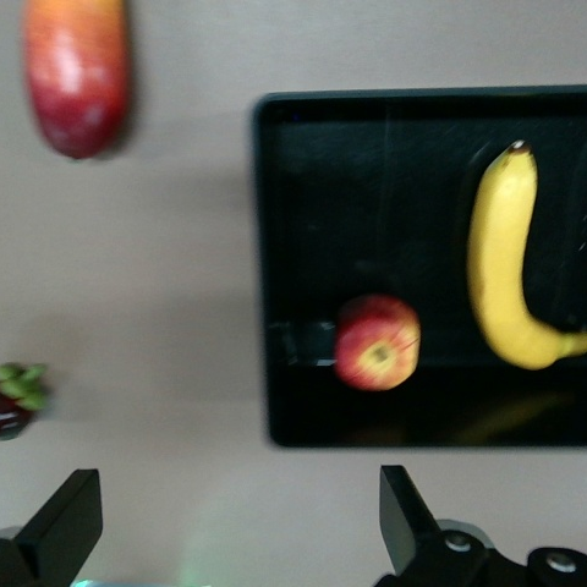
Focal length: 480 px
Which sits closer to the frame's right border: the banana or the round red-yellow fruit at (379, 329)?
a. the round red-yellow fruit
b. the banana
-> b
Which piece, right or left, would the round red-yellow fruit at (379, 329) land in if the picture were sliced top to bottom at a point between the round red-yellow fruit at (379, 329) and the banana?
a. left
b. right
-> a
